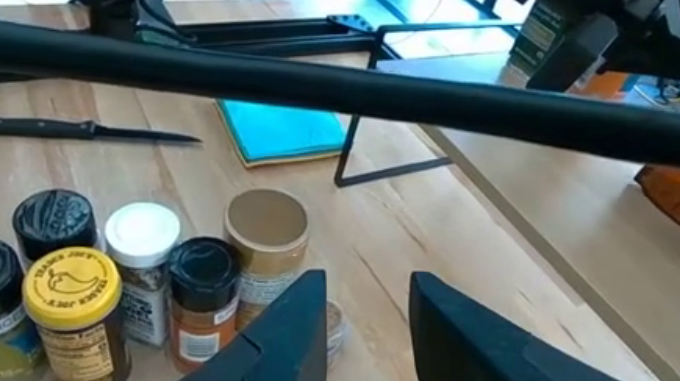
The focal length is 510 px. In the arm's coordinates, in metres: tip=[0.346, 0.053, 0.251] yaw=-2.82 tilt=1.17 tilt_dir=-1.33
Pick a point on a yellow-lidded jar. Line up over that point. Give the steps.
Yellow-lidded jar: pixel (72, 278)
Going straight down, the gripper lands: below the image
Offset right in the image ≈ -0.124 m
Offset up in the image ≈ 0.106 m
Image right, in the arm's axes = (cos(yaw), sin(yaw)) = (cos(-2.82), sin(-2.82)) = (-0.949, -0.316)
Image up, in the arm's axes = (-sin(yaw), cos(yaw)) = (0.316, -0.949)
Move = offset right × image right + offset up × image up = -0.124 × (-0.949, -0.316) + 0.106 × (0.316, -0.949) = (0.151, -0.061) m
Goal = tip + move = (0.346, 0.053) + (0.151, -0.061) = (0.497, -0.008) m
Length of the move = √(0.151² + (-0.061)²) = 0.163 m
Already lined up (within 0.02 m)? 0.163 ≥ 0.02, so no
